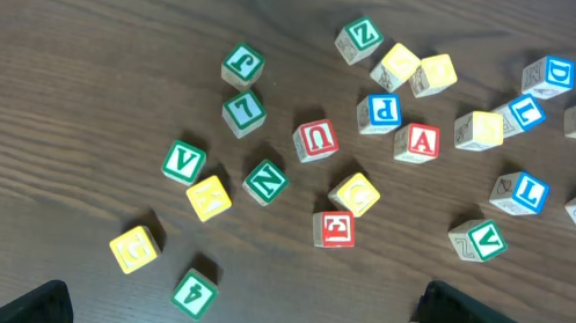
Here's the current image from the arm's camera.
- In the real world, how wide is the green block @ [196, 293]? Answer in cm.
- 3.2 cm.
